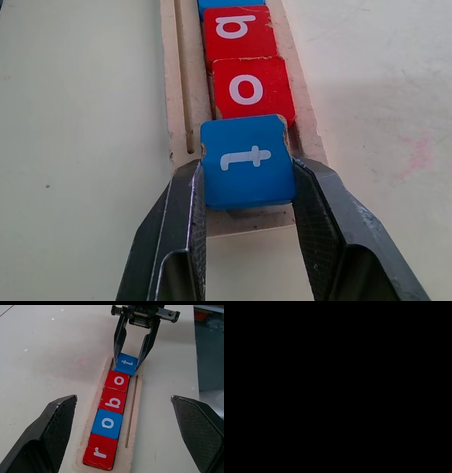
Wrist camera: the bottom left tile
closer to camera: the tray located at 134,410 or point 36,357?
The tray located at 134,410
Is it the case that point 57,393 lies farther from the camera than point 129,435? Return a boolean.
True
Of the two, point 157,460 and point 83,352, which is closest to the camera?
Point 157,460
Find the depth of point 31,386.
0.193 m
distance from camera to point 95,460?
0.142 m
